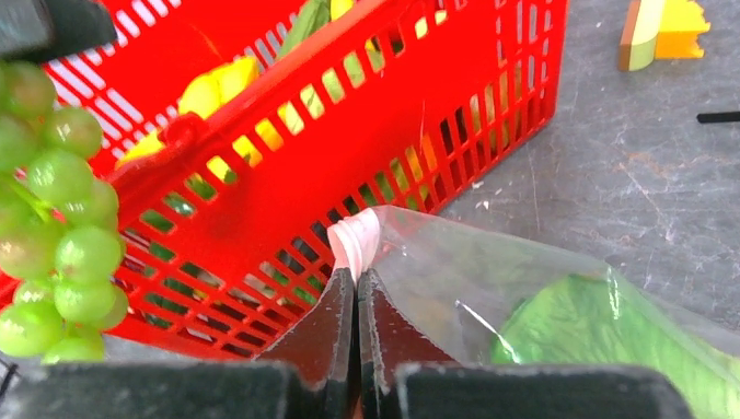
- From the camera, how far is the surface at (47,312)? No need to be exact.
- ~0.15 m
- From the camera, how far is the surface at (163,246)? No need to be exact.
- ~0.29 m
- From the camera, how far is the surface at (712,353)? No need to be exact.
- ~0.30 m
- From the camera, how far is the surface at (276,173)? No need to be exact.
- ~0.29 m
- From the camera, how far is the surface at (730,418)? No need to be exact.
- ~0.28 m
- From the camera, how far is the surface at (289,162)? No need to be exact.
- ~0.29 m
